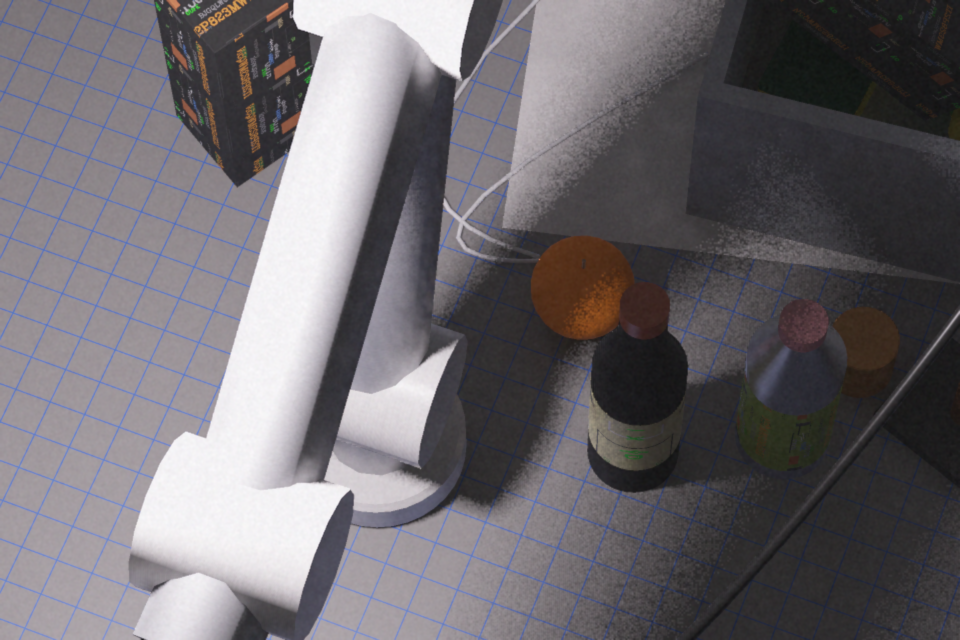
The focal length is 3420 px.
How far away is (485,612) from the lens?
219.4 centimetres

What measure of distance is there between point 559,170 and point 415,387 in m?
0.291

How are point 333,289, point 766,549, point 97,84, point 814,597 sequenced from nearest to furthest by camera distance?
point 333,289, point 766,549, point 814,597, point 97,84

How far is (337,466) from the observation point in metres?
2.198

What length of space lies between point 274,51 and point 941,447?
0.503 metres

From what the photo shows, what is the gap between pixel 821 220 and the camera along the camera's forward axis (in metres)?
2.260

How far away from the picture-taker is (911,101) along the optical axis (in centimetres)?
223.0

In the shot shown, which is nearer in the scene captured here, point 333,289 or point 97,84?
point 333,289

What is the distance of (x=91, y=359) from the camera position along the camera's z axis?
226.9 cm

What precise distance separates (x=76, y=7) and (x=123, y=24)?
3.6 centimetres

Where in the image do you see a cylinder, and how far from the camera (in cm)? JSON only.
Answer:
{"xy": [867, 350], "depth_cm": 221.5}

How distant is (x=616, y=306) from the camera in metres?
2.229

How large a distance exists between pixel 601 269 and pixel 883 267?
20.3 cm

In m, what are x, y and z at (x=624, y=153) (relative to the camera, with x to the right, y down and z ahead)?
(0.098, -0.113, 2.327)

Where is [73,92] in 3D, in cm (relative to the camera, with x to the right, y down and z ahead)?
(-28.0, -15.7, 235.1)

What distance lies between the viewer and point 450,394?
2.147 meters

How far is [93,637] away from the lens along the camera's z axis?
2.189 m

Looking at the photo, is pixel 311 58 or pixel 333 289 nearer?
pixel 333 289
